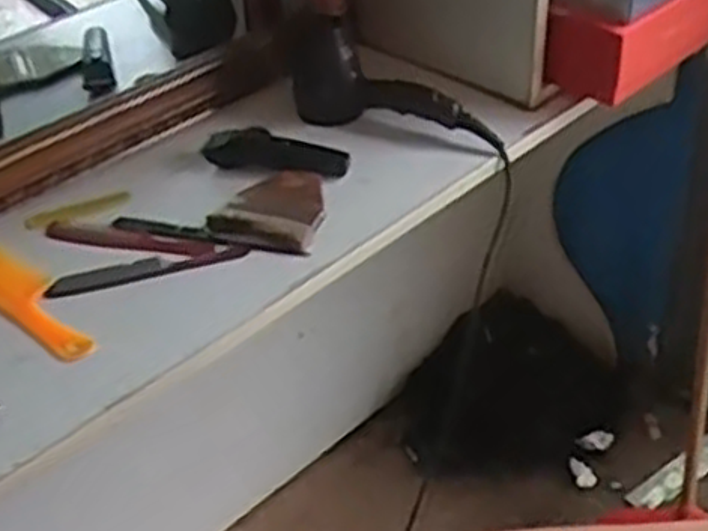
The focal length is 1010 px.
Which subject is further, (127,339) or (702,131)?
(702,131)

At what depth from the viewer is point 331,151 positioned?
44.73 inches

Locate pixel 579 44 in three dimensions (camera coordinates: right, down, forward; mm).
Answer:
(275, -270, 1228)

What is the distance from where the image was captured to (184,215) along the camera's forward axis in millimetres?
1113

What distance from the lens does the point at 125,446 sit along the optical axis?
986 millimetres

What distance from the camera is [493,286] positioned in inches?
73.49

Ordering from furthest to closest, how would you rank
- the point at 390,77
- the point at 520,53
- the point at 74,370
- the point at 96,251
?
the point at 520,53 > the point at 390,77 > the point at 96,251 > the point at 74,370

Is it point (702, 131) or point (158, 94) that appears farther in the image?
point (702, 131)

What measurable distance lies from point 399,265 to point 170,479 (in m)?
0.377

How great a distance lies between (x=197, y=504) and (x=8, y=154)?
0.431 m

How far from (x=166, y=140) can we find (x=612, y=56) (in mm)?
538

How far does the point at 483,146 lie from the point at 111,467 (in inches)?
20.22

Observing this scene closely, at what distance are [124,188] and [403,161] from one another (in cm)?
30.5

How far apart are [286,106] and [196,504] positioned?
0.478 metres

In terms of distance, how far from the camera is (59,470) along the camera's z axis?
2.936ft

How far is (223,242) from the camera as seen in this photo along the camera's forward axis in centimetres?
104.4

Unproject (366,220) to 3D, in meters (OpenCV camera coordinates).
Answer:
(0.013, -0.049, 1.111)

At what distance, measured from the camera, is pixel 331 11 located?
3.963ft

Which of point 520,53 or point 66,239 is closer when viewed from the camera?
point 66,239

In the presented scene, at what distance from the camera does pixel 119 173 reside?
117.1cm

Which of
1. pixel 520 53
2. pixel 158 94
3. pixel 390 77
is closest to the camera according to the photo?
pixel 158 94

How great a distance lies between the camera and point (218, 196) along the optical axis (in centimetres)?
111.1

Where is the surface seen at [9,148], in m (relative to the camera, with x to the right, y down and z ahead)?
(-0.359, -0.122, 1.070)
